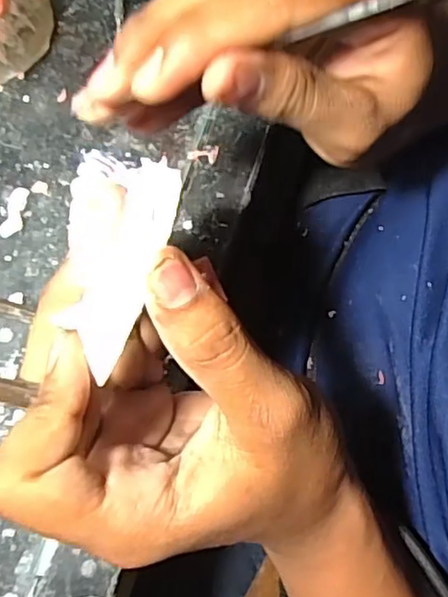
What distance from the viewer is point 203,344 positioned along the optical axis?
0.184 metres

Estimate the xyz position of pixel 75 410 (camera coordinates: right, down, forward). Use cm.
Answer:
(-4.2, 3.2, 19.2)

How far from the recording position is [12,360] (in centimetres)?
31.2

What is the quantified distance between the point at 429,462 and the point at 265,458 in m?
0.108

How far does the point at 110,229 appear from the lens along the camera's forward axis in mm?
190

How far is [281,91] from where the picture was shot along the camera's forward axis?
182 millimetres

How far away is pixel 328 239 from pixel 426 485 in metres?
0.155

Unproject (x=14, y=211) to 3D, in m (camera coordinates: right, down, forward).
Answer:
(-0.103, -0.047, 0.321)

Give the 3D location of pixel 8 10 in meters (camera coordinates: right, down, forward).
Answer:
(-0.103, -0.143, 0.300)

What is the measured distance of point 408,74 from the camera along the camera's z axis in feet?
0.638

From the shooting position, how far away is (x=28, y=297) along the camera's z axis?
0.318 m

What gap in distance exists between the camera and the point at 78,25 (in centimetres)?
33.8

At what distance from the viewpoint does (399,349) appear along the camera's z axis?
0.928 ft

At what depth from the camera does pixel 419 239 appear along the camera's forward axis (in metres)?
0.287
